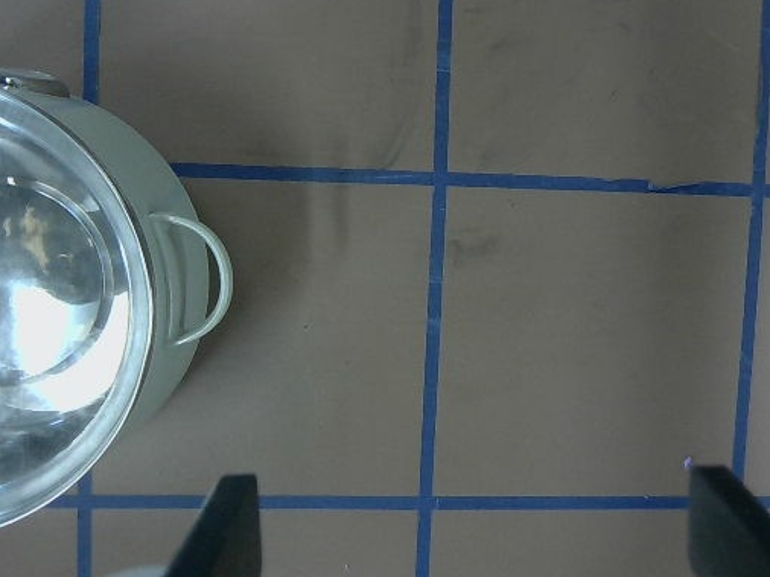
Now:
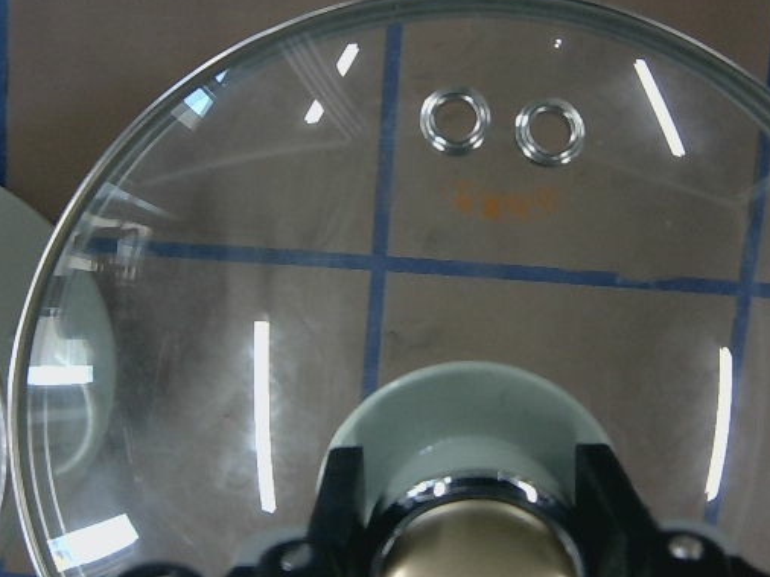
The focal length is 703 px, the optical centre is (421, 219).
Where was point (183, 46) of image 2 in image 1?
out of view
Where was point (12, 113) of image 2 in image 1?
[105, 51]
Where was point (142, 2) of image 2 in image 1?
out of view
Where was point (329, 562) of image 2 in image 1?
on the gripper
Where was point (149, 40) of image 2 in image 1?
out of view
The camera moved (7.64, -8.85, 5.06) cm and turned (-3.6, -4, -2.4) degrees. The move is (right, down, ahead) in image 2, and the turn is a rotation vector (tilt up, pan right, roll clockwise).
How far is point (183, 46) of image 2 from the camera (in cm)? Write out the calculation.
In image 1: out of view, so can't triangulate
Estimated depth ≈ 43.2 cm
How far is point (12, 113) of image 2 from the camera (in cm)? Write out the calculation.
In image 1: (105, 51)
Lens distortion: small
Without the rotation = (105, 51) rotated by (3.6, 4, 2.4) degrees = (165, -3)
Disparity in x = 165 − 12 = 153 px
Pixels from centre = 165 − 421 = -256 px
Depth = (focal length × move right − pixels from centre × move ahead) ÷ disparity = (703 × 7.64 − (-256) × 5.06) ÷ 153 = (5370.92 − (-1295.36)) ÷ 153 = 6666.28 ÷ 153 = 43.6 cm
